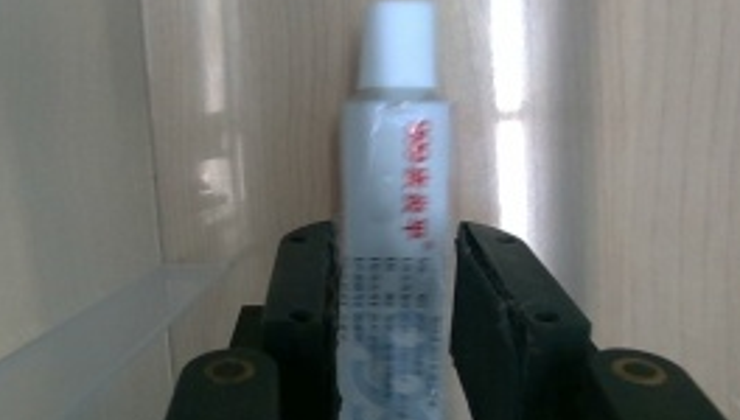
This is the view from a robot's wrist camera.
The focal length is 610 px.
Measured from the camera, is the white tube seen at x=396, y=180 farther than the inner ledge seen at x=32, y=348? no
Distance of the surface at x=601, y=79 from the lens? No need to be exact. 132 millimeters
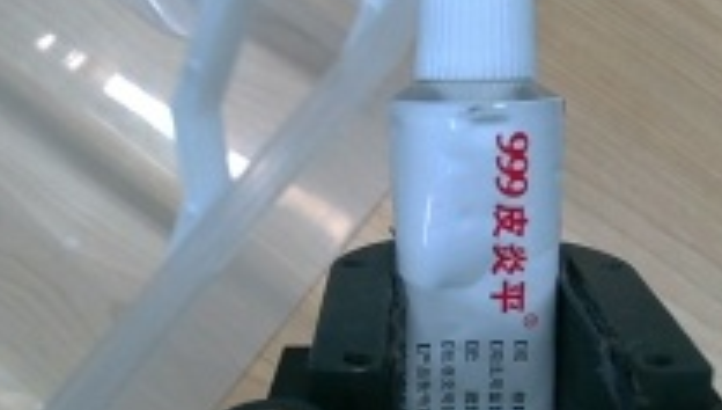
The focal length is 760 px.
Distance of the tube seen at x=470, y=272 from the lens? No need to be exact. 90 millimeters
